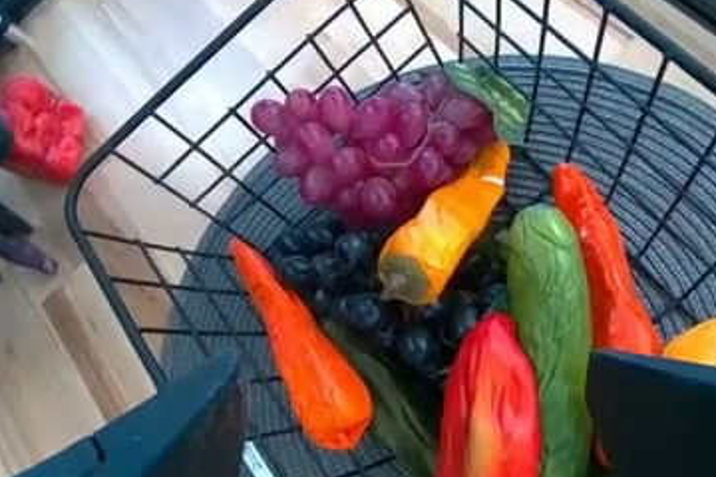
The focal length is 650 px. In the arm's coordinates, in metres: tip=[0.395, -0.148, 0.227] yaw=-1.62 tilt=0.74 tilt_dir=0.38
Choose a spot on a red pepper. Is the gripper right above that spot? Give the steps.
Red pepper: pixel (492, 432)
Going straight down, the gripper lands at: (530, 430)
Error right in the picture ~ -0.014 m
Error up in the picture ~ -0.001 m
Picture right, in the arm's axes = (cos(yaw), sin(yaw)) = (cos(-1.62), sin(-1.62)) = (-0.049, -0.999)
Picture up, in the arm's axes = (-sin(yaw), cos(yaw)) = (0.999, -0.049)
Move = error right * picture right + error up * picture up = -0.014 * (-0.049, -0.999) + (-0.001) * (0.999, -0.049) = (0.000, 0.014) m
Goal = tip + move = (0.395, -0.148) + (0.000, 0.014) = (0.395, -0.134) m
Length of the move = sqrt(0.000**2 + 0.014**2) = 0.014 m
Lined up (within 0.02 m)? 0.014 < 0.02, so yes
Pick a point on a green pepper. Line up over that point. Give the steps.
Green pepper: pixel (549, 297)
Going straight down, the gripper lands at: (530, 430)
Error right in the picture ~ 0.012 m
Error up in the picture ~ 0.055 m
Picture right, in the arm's axes = (cos(yaw), sin(yaw)) = (cos(-1.62), sin(-1.62)) = (-0.049, -0.999)
Picture up, in the arm's axes = (-sin(yaw), cos(yaw)) = (0.999, -0.049)
Move = error right * picture right + error up * picture up = 0.012 * (-0.049, -0.999) + 0.055 * (0.999, -0.049) = (0.054, -0.015) m
Goal = tip + move = (0.395, -0.148) + (0.054, -0.015) = (0.449, -0.163) m
Length of the move = sqrt(0.054**2 + (-0.015)**2) = 0.056 m
Lined up already (within 0.02 m)? 0.056 >= 0.02, so no
